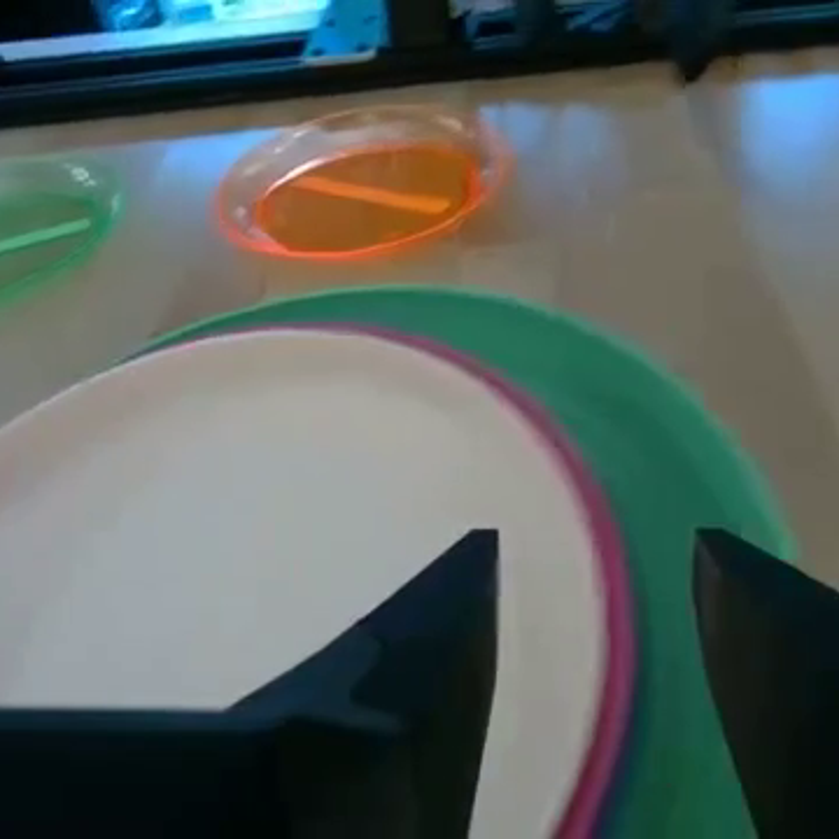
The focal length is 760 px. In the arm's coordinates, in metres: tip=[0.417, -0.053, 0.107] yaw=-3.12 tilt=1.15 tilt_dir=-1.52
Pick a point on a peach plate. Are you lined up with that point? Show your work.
Peach plate: at (171, 560)
Where the gripper would land if lowered straight down: (595, 746)
Offset right in the image ≈ -0.115 m
Offset up in the image ≈ 0.059 m
Image right, in the arm's axes = (cos(yaw), sin(yaw)) = (cos(-3.12), sin(-3.12)) = (-1.000, -0.022)
Image up, in the arm's axes = (-sin(yaw), cos(yaw)) = (0.022, -1.000)
Move = offset right · image right + offset up · image up = -0.115 · (-1.000, -0.022) + 0.059 · (0.022, -1.000) = (0.116, -0.056) m
New position = tip + move = (0.417, -0.053) + (0.116, -0.056) = (0.533, -0.109) m
Distance to move = √(0.116² + (-0.056)²) = 0.129 m
Lined up (within 0.02 m)? 0.129 ≥ 0.02, so no
